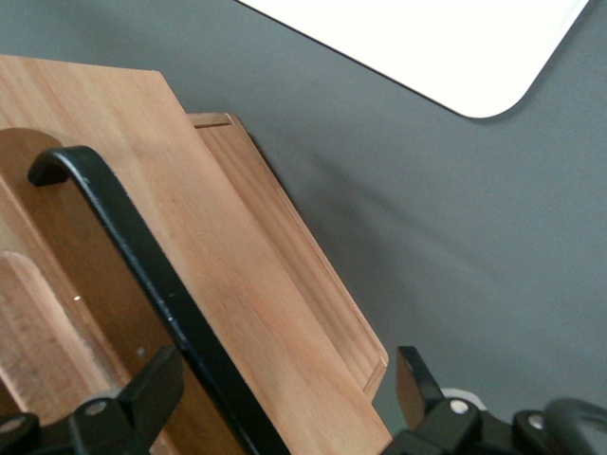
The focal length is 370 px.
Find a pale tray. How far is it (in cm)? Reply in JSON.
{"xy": [455, 48], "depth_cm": 29.8}
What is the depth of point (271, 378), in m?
0.198
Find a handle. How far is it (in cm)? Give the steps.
Location: (143, 257)
Edges: (49, 149), (277, 432)
Apparent size = √((277 − 49)² + (432 − 149)²) = 363 px
Real size ≈ 14.2 cm
Depth = focal length × real size ÷ apparent size = 370 × 14.2 ÷ 363 = 14.5 cm
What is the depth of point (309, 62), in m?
0.359
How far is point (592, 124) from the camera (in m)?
0.274
